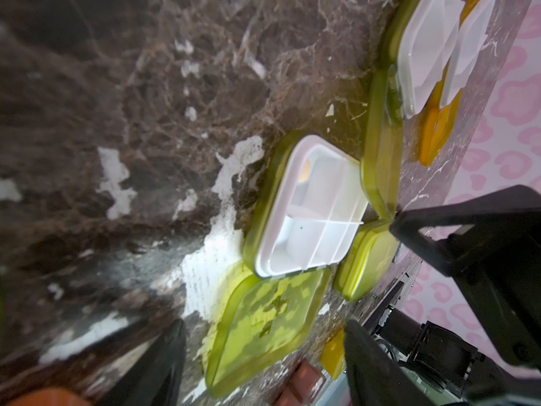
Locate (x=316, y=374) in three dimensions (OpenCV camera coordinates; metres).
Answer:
(0.047, 0.163, 0.232)

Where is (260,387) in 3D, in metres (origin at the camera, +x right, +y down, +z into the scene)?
(-0.009, 0.145, 0.191)

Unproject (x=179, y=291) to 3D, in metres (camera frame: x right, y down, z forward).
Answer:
(-0.038, 0.035, 0.095)

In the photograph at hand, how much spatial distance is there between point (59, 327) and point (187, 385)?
3.19 inches

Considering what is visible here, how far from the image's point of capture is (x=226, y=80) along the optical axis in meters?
0.076

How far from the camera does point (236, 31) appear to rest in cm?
7.3

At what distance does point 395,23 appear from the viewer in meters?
0.129

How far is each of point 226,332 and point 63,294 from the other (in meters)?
0.082

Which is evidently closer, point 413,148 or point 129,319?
point 129,319

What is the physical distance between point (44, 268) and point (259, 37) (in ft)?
0.305

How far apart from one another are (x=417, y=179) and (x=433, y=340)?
0.288 meters

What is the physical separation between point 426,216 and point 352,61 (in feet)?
0.282

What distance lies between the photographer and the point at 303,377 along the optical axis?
0.760 feet

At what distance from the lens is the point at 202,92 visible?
2.86 inches

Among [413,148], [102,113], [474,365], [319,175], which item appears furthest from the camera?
[474,365]

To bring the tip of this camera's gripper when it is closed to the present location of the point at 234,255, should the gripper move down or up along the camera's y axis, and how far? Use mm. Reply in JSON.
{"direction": "up", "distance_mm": 26}

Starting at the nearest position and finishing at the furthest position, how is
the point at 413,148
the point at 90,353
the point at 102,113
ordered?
the point at 102,113, the point at 90,353, the point at 413,148

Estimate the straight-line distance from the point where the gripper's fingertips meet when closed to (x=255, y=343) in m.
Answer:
0.071

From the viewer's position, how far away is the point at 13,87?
1.78 inches

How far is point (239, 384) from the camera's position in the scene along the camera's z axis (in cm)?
15.0

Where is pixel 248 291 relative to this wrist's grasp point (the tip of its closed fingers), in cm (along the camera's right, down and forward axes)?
(-1.0, -0.5, 3.0)

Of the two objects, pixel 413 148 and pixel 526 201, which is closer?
pixel 526 201

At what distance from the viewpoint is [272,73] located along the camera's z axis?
0.088m

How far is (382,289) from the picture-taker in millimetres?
422

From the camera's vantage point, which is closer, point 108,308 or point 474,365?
point 108,308

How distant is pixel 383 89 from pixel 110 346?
17.1 centimetres

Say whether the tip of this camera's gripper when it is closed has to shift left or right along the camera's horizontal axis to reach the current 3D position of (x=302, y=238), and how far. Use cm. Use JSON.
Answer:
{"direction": "right", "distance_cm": 1.8}
